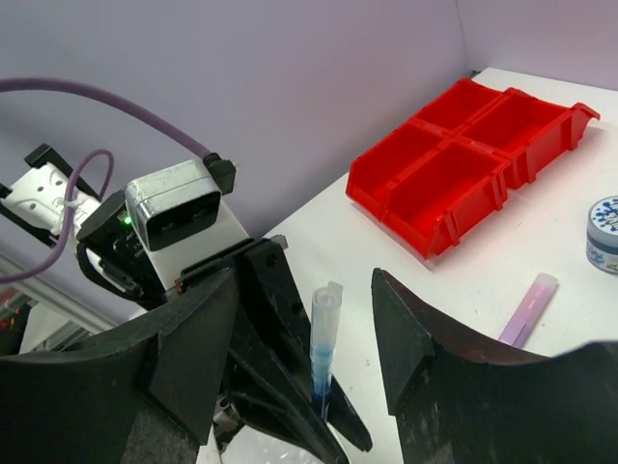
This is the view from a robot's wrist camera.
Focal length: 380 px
distance camera the red tray seen at (439, 227)
Report lengths in meters.
Answer:
Approximately 0.530 m.
distance camera the pen seen at (324, 338)
Report lengths in meters.
Answer:
Approximately 0.162 m.
distance camera the point at (278, 442)
Report lengths in meters.
Answer:
Approximately 0.490 m.
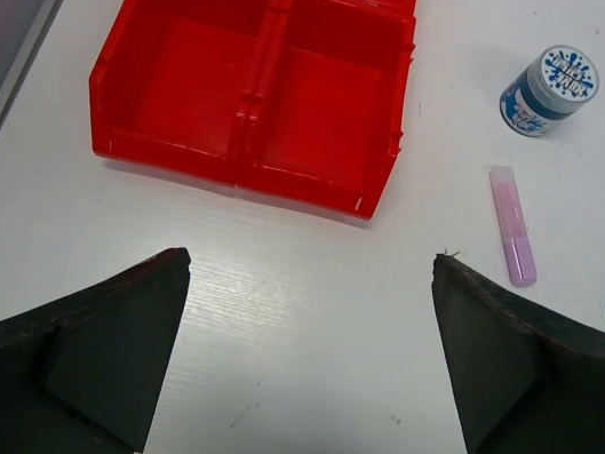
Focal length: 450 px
distance camera the red four-compartment tray seen at (166, 145)
Report lengths in meters.
Answer:
Approximately 0.363 m.
distance camera the blue-lidded tub seen at (549, 88)
Report lengths in meters.
Answer:
Approximately 0.393 m.
distance camera the point at (499, 48)
Report lengths in meters.
Answer:
Approximately 0.482 m.
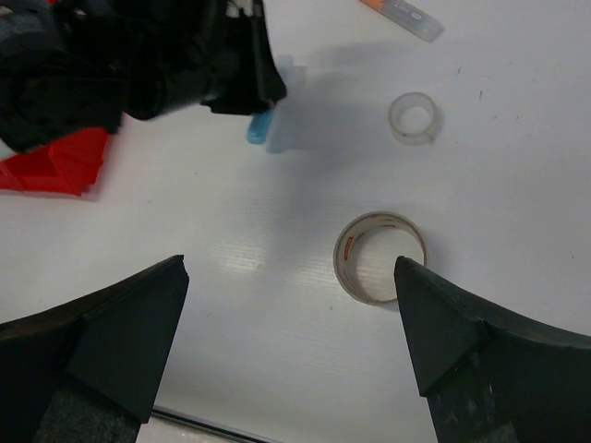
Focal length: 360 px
distance camera the large tape roll seen at (379, 257)
Report lengths in meters.
Answer:
Approximately 0.364 m.
distance camera the point at (71, 185)
Report lengths in meters.
Answer:
Approximately 0.486 m.
distance camera the point at (520, 137)
Report lengths in meters.
Answer:
Approximately 0.346 m.
